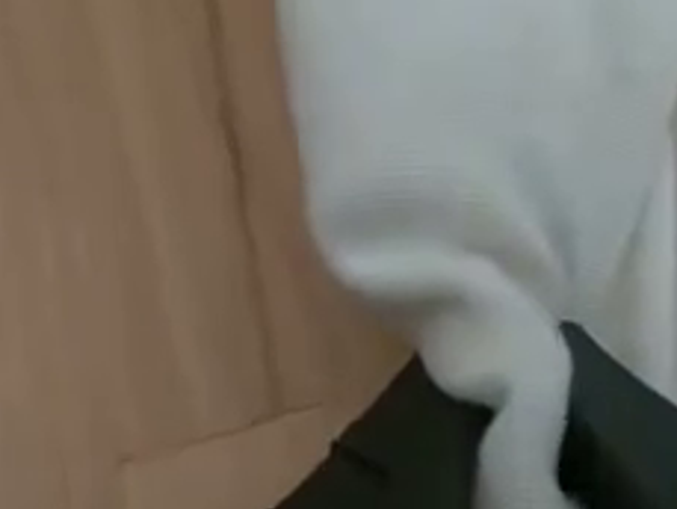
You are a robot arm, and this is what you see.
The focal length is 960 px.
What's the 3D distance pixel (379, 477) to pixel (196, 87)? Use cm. 7.8 centimetres
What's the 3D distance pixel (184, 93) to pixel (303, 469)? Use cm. 5.4 centimetres
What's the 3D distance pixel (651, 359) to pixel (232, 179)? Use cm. 5.8 centimetres
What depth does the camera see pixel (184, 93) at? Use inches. 5.3 inches
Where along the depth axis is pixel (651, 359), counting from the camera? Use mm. 108 millimetres
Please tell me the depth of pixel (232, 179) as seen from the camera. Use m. 0.128 metres
